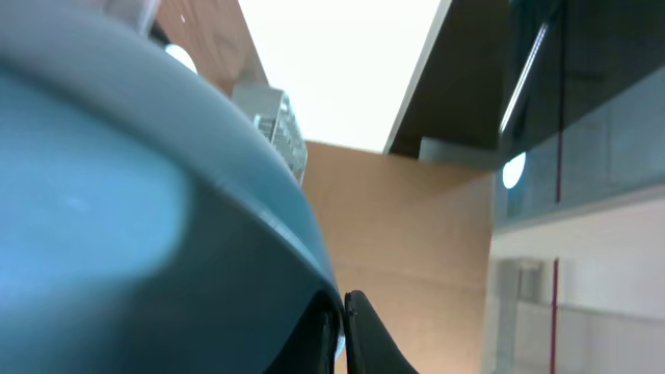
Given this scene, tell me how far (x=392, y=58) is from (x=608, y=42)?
198.1cm

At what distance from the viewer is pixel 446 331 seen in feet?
3.724

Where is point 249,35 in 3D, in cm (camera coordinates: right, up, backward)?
(-18.0, 32.3, -71.4)

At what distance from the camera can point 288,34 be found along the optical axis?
69.4 cm

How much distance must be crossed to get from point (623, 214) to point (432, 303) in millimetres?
1225

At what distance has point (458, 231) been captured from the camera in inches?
47.46

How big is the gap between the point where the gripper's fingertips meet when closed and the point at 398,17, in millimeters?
623

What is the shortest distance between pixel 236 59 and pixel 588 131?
2164 mm

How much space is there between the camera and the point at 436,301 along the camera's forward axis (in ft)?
3.785

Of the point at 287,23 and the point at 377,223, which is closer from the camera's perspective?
the point at 287,23

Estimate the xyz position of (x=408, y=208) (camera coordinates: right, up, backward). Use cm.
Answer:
(26.7, -7.5, -121.8)

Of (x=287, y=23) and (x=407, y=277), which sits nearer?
(x=287, y=23)

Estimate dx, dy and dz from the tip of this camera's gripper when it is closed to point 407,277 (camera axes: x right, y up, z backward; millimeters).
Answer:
(254, -279, -1071)

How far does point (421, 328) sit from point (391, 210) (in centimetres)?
41.3

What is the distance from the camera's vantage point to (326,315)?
0.251 ft

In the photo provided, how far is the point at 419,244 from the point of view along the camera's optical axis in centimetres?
119.2

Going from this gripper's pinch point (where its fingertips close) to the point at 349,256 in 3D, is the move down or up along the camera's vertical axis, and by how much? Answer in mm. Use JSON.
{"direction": "down", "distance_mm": 205}

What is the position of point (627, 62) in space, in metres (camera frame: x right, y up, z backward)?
(1.606, 0.685, -1.834)

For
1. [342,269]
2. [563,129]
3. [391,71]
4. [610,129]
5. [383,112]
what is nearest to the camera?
[391,71]

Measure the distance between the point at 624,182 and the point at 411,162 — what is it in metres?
1.320

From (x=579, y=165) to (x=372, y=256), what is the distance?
5.375 ft

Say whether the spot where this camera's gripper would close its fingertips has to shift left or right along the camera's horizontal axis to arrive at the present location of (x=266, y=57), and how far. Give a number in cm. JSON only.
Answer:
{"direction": "left", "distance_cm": 15.8}

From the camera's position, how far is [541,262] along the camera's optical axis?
248.0 cm

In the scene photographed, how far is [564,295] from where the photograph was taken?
224.7 cm

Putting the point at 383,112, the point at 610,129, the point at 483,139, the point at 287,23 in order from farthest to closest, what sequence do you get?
the point at 610,129 → the point at 483,139 → the point at 383,112 → the point at 287,23

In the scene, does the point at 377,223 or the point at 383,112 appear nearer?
the point at 383,112

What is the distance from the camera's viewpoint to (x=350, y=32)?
0.661m
